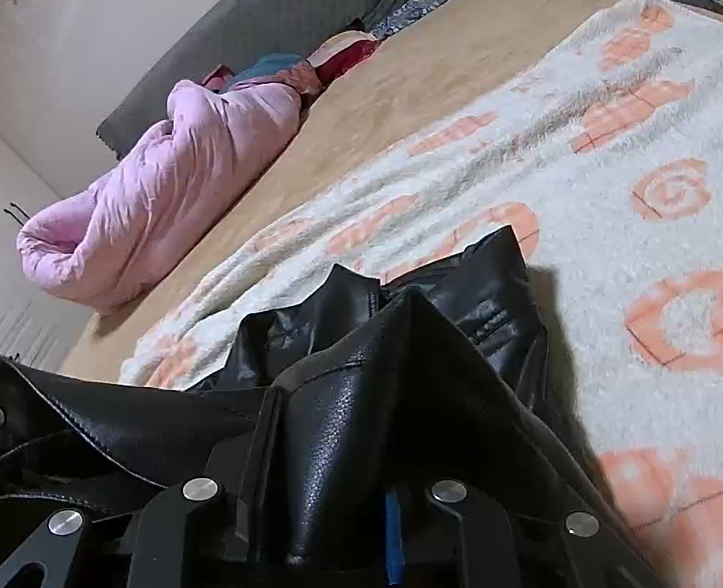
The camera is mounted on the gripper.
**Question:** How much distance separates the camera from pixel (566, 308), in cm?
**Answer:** 25.9 centimeters.

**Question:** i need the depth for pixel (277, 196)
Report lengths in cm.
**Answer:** 85.3 centimeters.

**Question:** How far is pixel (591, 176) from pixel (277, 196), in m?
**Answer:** 0.648 meters.

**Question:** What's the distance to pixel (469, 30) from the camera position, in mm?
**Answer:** 872 millimeters.

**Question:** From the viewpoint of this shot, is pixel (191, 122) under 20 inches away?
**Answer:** No.

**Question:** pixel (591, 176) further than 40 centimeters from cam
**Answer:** No.

